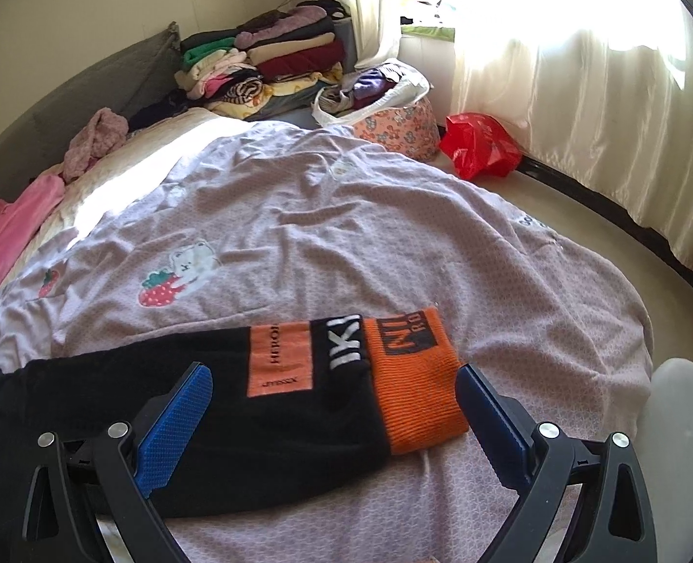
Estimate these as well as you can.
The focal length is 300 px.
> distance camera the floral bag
113.4cm
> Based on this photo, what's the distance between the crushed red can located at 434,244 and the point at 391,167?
not found
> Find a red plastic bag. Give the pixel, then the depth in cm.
477,143, 101.1cm
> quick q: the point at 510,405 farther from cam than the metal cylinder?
not in view
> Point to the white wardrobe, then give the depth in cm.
white wardrobe not found
